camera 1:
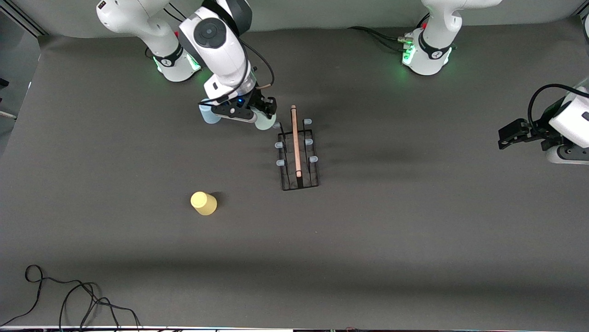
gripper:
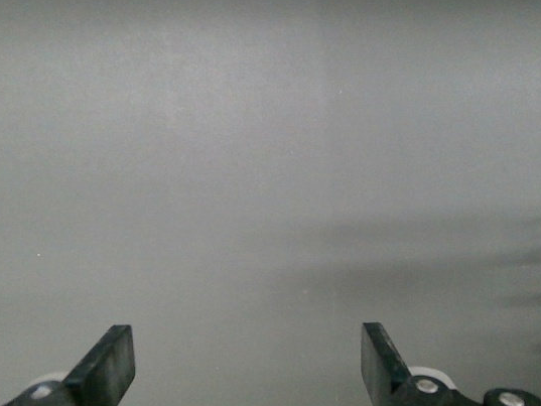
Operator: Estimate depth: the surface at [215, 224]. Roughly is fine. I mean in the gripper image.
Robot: 57cm.
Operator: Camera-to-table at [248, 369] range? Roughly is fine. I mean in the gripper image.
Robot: 60cm.
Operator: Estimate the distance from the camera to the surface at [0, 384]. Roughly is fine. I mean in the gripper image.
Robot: 61cm.
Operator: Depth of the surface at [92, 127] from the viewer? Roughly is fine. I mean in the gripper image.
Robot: 55cm.
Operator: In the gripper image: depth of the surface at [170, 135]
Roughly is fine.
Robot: 55cm.
